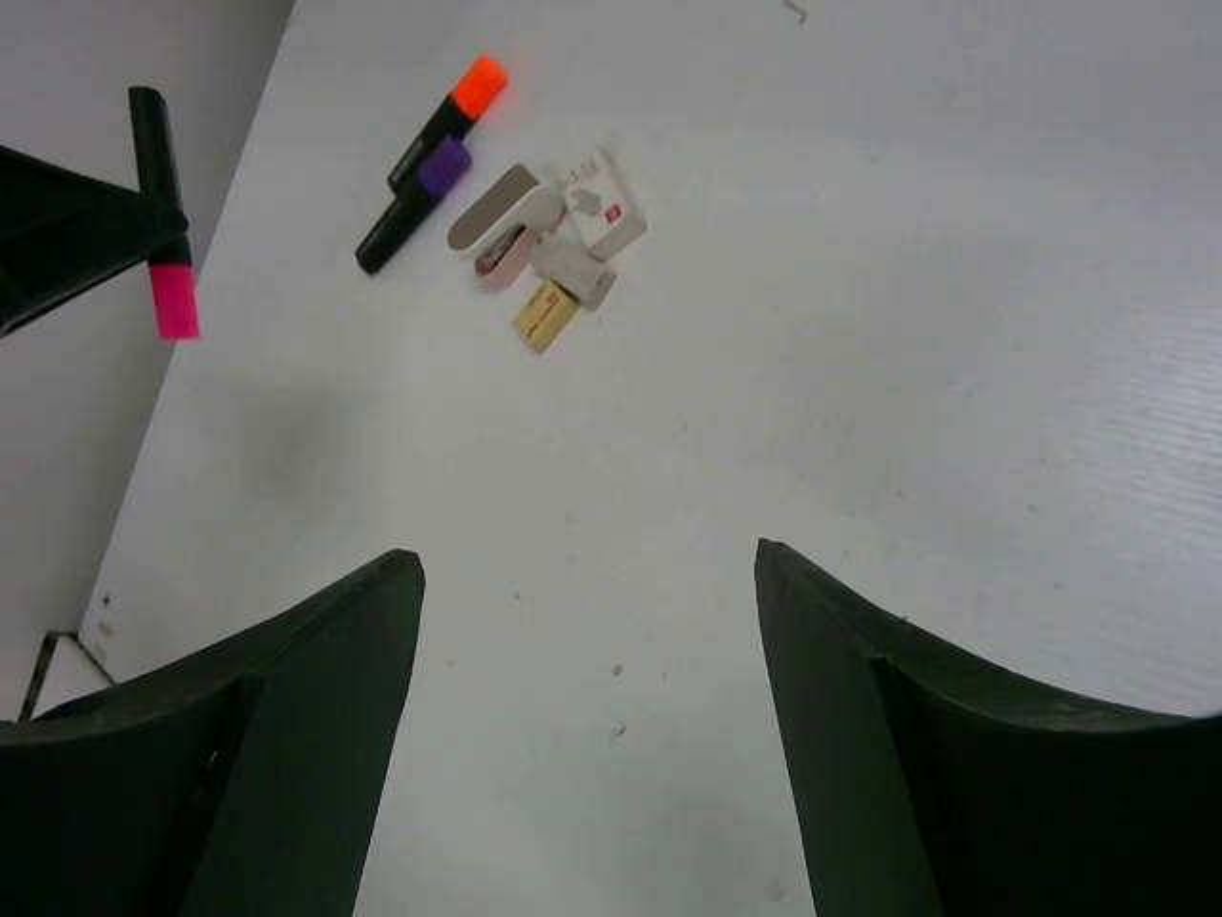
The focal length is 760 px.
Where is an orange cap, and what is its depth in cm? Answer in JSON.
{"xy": [485, 77], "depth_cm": 45.9}
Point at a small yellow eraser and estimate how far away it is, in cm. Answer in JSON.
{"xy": [548, 310], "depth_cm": 39.7}
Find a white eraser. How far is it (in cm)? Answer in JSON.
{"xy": [608, 220], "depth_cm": 38.0}
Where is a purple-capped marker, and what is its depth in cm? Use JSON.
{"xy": [447, 163], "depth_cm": 46.4}
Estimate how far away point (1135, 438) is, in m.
0.25
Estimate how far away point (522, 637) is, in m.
0.38
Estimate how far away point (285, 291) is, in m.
0.57
